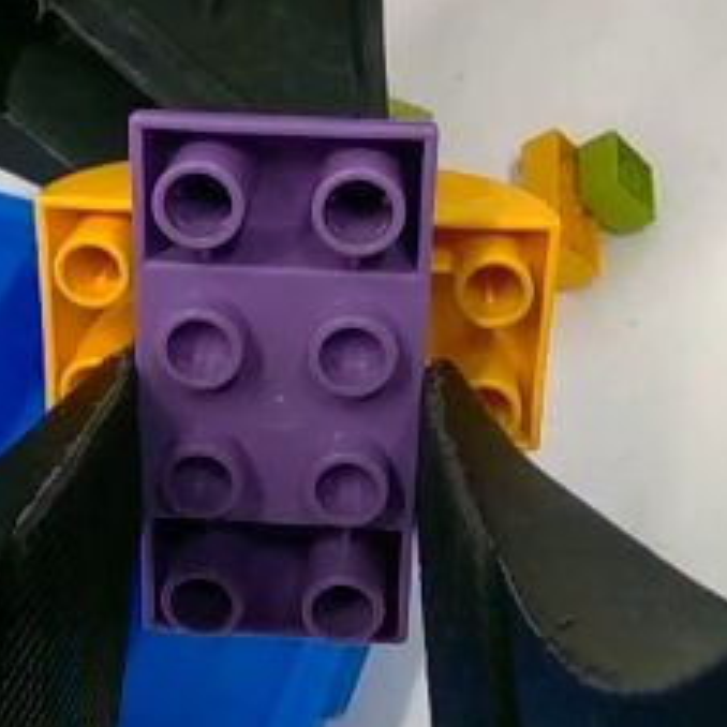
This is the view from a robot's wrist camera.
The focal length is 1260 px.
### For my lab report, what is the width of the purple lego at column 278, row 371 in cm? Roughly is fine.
3

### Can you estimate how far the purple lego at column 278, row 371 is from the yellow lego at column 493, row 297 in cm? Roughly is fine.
3

